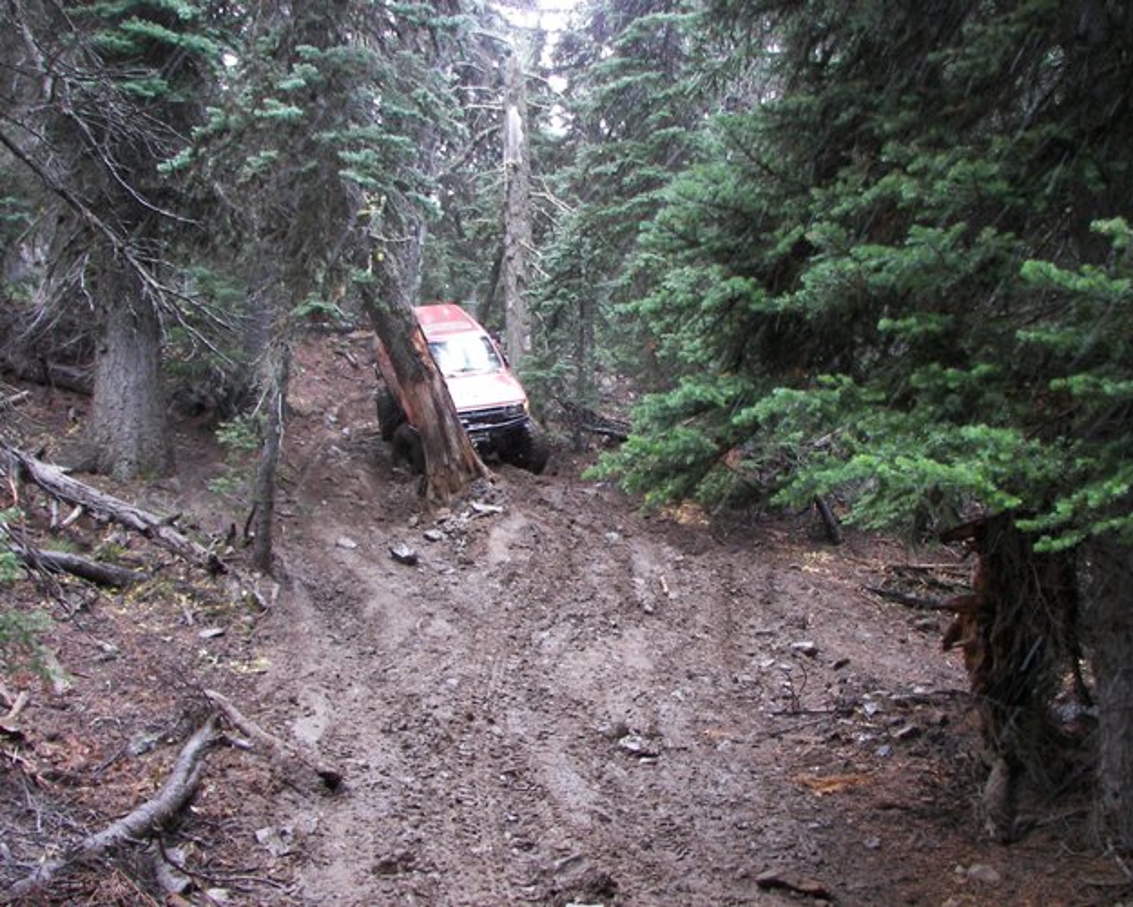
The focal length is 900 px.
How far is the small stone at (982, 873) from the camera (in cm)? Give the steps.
Endpoints: (968, 868), (1001, 879)
True size ≈ 20.8 cm
Apparent size = √((1001 − 968)² + (879 − 868)²) = 35 px
Distance from the camera = focal length × true size ÷ apparent size = 900 × 20.8 ÷ 35 = 534.9 cm
